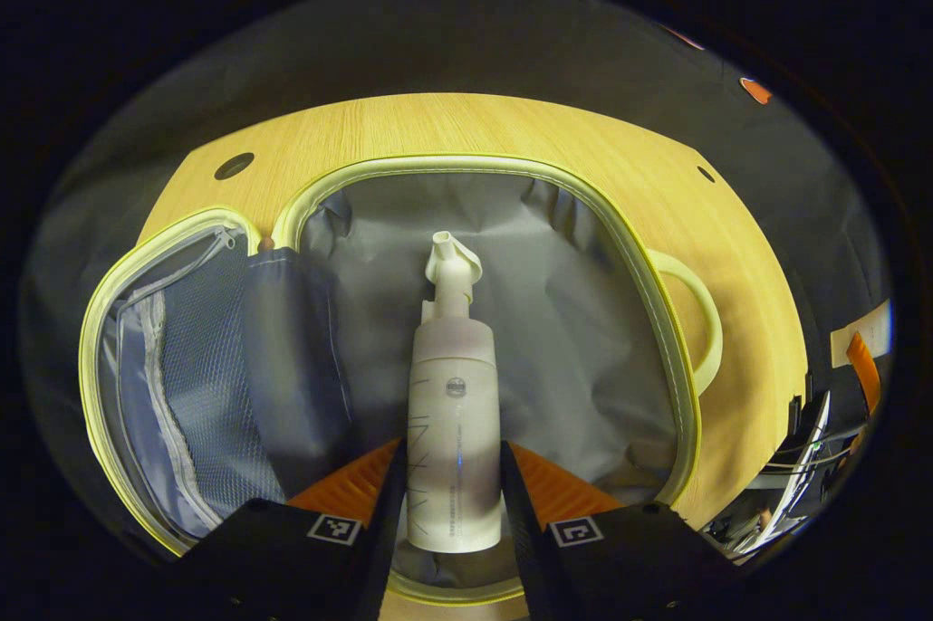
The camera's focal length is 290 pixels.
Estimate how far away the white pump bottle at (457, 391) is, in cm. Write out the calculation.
Physical size ≈ 4.5 cm
Edges: (409, 391), (497, 391)
Size in the image = 497 - 409 = 88 px
Depth = focal length × physical size / size in the image = 290 × 4.5 / 88 = 14.8 cm
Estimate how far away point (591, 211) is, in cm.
18.2
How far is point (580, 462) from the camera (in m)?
0.182
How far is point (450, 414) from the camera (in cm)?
13.1
